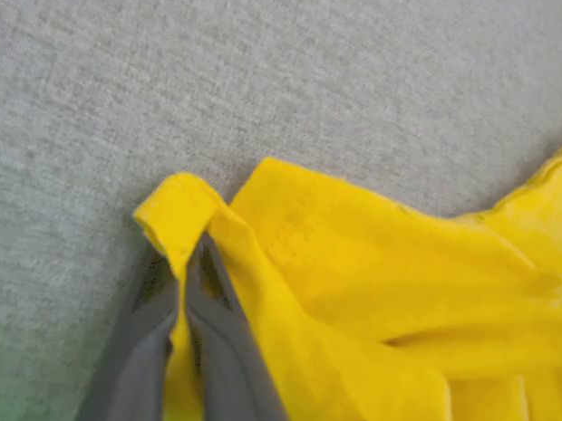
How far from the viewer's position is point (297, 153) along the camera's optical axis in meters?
0.11

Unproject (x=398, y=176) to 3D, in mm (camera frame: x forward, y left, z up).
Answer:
(135, -32, 10)

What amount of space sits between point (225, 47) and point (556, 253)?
0.13m

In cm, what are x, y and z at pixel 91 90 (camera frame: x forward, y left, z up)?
(8.3, 3.7, 2.4)

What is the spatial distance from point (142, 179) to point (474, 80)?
120mm

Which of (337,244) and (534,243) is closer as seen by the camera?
(337,244)

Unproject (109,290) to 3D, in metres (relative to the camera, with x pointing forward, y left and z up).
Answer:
(0.083, 0.034, -0.016)

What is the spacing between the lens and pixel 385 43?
136 mm

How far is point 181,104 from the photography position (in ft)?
0.31

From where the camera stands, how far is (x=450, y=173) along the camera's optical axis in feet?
0.49

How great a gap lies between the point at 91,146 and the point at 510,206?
5.28 inches

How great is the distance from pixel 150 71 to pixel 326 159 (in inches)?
1.99

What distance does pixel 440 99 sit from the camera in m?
0.15

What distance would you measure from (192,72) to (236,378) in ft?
0.21

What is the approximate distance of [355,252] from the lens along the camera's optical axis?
4.73 inches

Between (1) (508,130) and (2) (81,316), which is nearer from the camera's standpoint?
(2) (81,316)

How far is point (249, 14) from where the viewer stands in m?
0.11

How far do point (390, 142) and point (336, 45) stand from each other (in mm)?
31

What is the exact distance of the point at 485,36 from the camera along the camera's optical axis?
16.8cm

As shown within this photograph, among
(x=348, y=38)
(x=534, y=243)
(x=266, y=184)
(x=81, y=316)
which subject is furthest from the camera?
(x=534, y=243)

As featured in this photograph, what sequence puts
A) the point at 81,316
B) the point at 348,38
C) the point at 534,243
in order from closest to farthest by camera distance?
the point at 81,316, the point at 348,38, the point at 534,243

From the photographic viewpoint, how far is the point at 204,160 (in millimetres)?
98

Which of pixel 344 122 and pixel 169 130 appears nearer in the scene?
pixel 169 130
